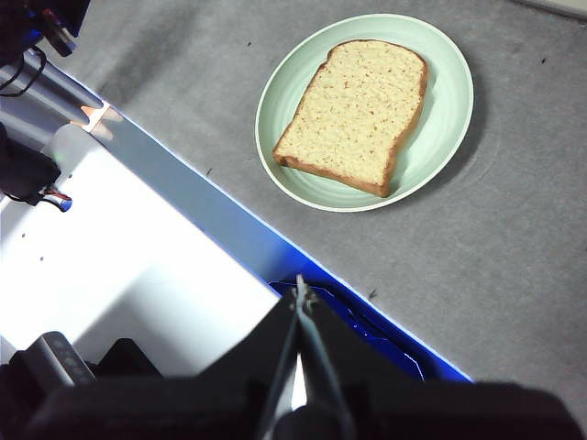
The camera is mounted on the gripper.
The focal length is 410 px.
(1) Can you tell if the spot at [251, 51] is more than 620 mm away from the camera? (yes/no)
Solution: no
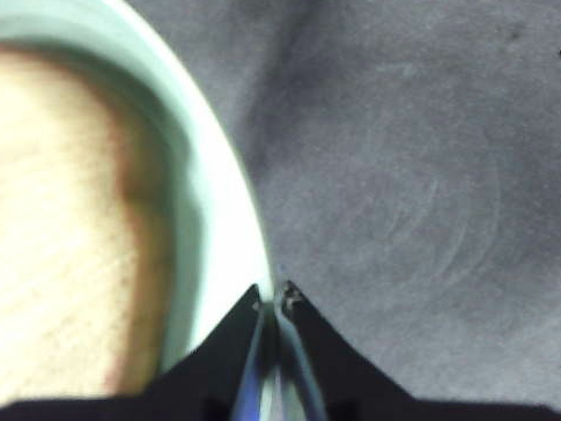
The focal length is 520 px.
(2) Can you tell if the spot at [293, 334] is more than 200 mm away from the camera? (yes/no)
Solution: no
